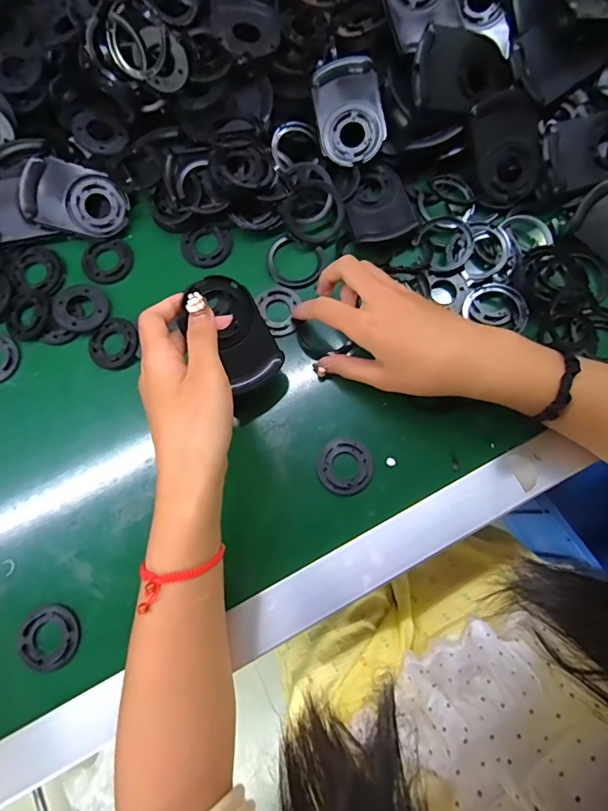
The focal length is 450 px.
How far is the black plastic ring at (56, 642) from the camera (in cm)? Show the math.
Opposite edges: (50, 604), (50, 672)
True size ≈ 5.0 cm
Size in pixels = 672 - 604 = 68 px
Depth = focal length * true size / size in pixels = 450 * 5.0 / 68 = 33.1 cm
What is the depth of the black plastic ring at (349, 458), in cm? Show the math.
Opposite edges: (345, 438), (345, 496)
True size ≈ 4.6 cm
Size in pixels = 496 - 438 = 58 px
Depth = focal length * true size / size in pixels = 450 * 4.6 / 58 = 35.7 cm
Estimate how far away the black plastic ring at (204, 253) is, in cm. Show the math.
Opposite edges: (180, 246), (233, 246)
True size ≈ 4.7 cm
Size in pixels = 233 - 180 = 53 px
Depth = focal length * true size / size in pixels = 450 * 4.7 / 53 = 39.9 cm
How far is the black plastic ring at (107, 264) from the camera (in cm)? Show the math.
Opposite edges: (81, 261), (134, 261)
True size ≈ 4.7 cm
Size in pixels = 134 - 81 = 53 px
Depth = focal length * true size / size in pixels = 450 * 4.7 / 53 = 39.9 cm
